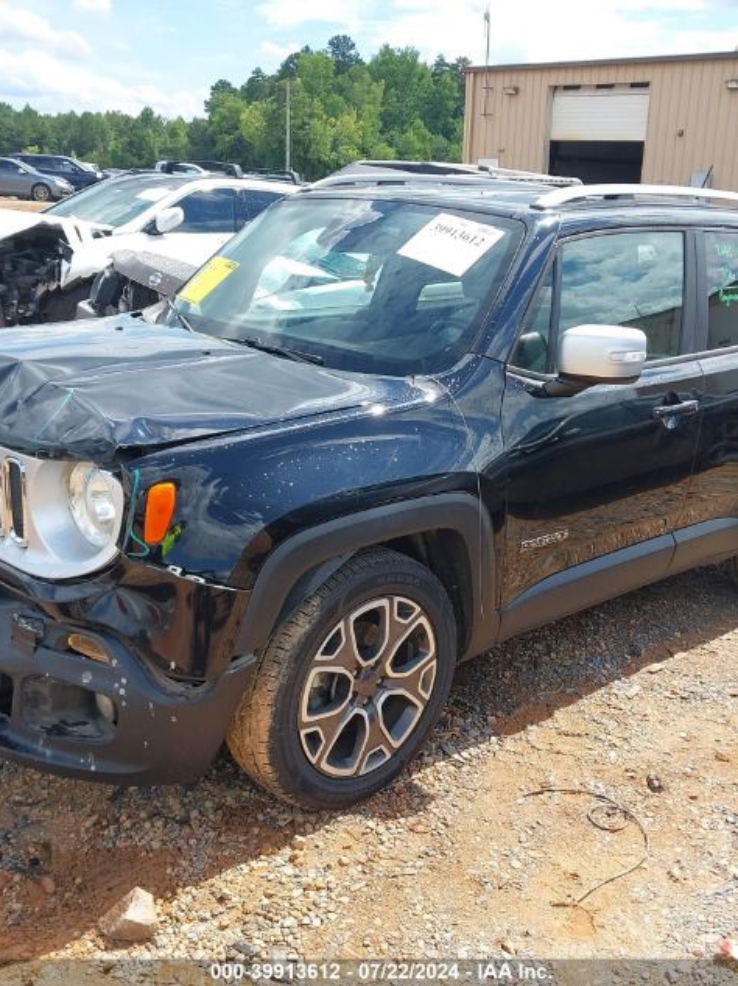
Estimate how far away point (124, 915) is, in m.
2.756
